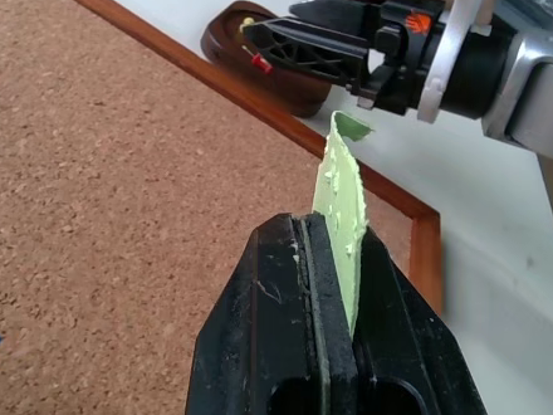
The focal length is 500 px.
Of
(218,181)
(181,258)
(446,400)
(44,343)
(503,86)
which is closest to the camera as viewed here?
(446,400)

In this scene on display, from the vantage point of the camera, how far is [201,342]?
0.067 m

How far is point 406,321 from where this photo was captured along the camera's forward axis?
2.63 inches

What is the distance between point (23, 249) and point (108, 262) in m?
0.028

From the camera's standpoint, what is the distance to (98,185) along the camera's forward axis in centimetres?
18.8

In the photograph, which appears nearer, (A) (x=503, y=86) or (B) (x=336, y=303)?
(B) (x=336, y=303)

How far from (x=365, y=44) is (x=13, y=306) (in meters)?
0.207

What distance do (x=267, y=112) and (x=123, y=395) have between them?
0.163 metres

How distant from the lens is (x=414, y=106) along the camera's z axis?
27.0 cm

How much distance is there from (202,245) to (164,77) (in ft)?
0.338

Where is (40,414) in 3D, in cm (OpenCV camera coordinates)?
(-6.4, 5.6, 13.2)

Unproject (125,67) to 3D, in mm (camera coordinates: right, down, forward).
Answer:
(-75, -69, 240)

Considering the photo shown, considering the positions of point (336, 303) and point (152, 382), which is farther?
point (152, 382)

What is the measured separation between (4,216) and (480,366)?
0.222m

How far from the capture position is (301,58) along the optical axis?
27.7 cm

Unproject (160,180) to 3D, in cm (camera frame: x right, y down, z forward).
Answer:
(-4.9, -1.1, 20.5)

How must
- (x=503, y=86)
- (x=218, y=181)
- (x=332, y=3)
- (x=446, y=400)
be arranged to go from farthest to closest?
(x=332, y=3) → (x=503, y=86) → (x=218, y=181) → (x=446, y=400)

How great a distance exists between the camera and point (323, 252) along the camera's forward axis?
0.254 ft

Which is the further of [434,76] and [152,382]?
[434,76]

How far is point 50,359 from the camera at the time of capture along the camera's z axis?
0.142m

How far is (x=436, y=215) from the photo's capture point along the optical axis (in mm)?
289

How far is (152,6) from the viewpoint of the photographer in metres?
0.302

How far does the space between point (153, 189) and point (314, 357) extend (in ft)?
0.497
